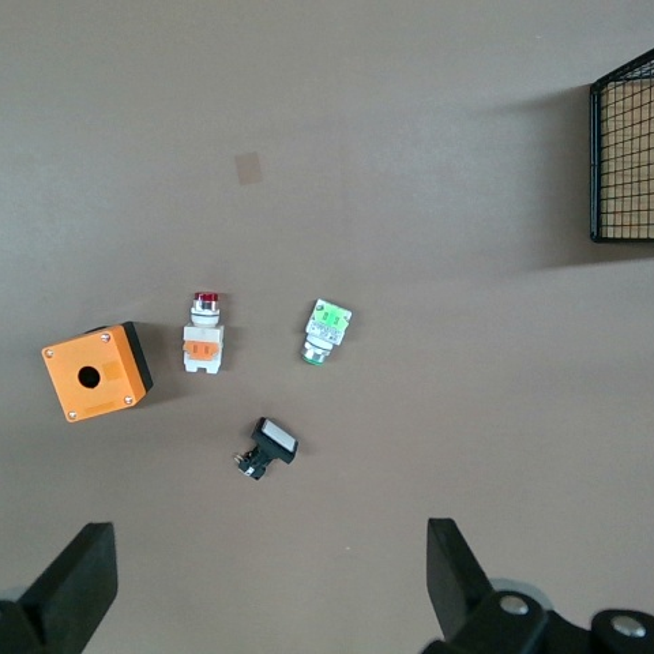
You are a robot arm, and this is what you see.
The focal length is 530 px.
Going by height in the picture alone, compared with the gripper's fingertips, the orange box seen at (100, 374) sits higher.
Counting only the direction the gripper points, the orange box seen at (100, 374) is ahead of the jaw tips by 33.8 cm.
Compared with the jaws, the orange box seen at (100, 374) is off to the left.
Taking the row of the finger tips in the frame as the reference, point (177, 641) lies below it.
